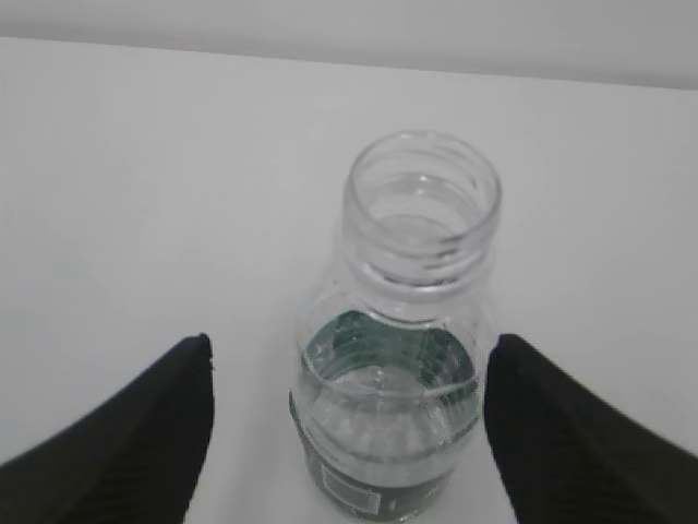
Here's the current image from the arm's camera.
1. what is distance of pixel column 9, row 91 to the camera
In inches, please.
15.7 in
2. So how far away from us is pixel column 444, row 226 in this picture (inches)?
12.7 in
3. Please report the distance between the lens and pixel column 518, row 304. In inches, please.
11.4 in
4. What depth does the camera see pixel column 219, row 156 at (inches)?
14.1 in
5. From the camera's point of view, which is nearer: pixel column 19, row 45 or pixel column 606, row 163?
Pixel column 606, row 163
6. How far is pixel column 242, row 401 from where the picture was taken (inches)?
10.0 in
